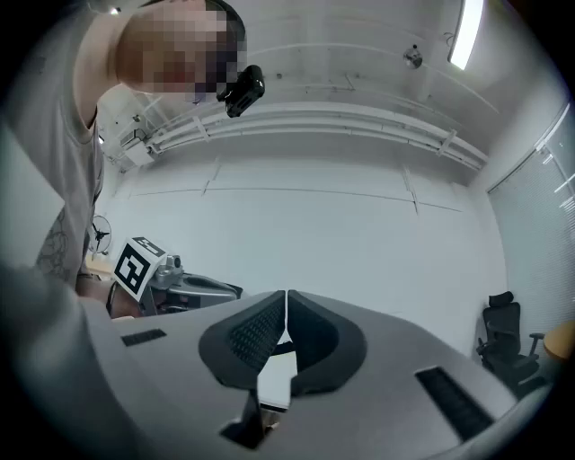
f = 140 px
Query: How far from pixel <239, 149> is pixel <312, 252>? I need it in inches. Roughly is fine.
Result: 67 inches
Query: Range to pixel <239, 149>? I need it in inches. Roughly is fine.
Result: 67 inches
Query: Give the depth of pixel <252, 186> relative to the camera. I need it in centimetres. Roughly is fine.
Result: 138 centimetres
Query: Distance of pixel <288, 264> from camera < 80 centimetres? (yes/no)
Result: no
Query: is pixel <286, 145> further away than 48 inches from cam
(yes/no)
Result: yes
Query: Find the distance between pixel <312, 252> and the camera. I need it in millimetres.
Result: 1045 millimetres
